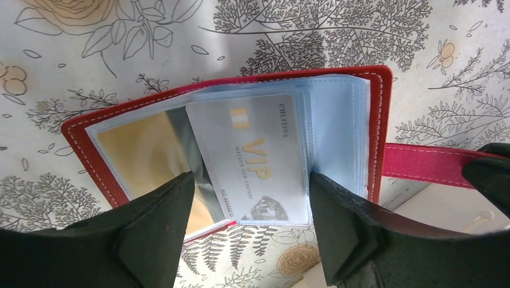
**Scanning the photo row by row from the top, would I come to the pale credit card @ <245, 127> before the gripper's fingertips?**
yes

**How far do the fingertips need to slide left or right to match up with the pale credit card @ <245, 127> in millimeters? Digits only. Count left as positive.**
+3

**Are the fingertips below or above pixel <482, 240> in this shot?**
above

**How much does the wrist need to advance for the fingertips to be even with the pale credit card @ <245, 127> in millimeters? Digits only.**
8

